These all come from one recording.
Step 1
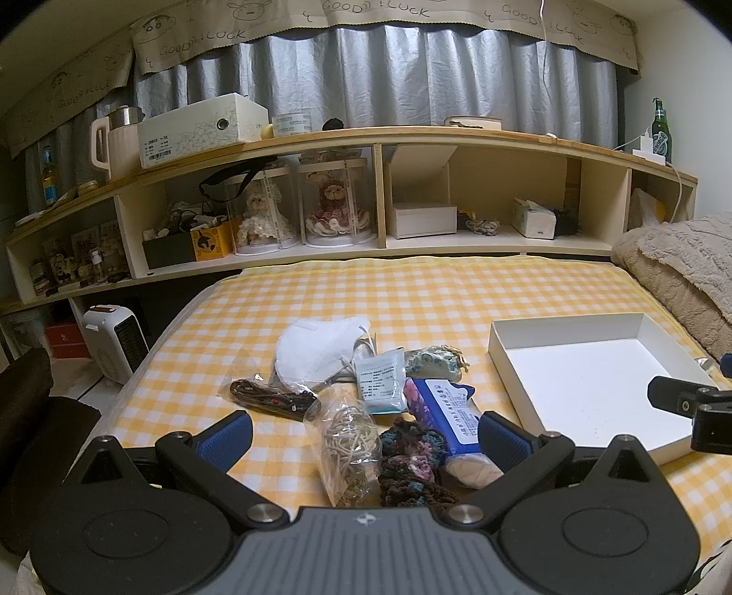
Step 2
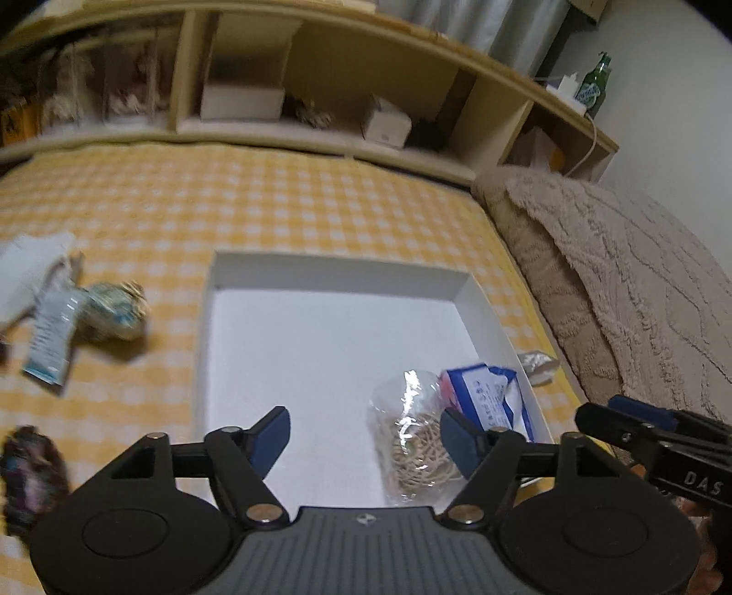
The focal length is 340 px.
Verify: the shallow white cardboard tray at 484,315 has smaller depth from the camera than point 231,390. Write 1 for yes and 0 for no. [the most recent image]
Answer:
0
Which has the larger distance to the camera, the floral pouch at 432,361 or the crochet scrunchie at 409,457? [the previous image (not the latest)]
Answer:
The floral pouch.
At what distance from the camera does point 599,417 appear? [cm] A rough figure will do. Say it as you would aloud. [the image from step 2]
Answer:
Seventeen centimetres.
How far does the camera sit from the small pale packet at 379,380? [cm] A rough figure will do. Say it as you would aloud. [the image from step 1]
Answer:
Forty-two centimetres.
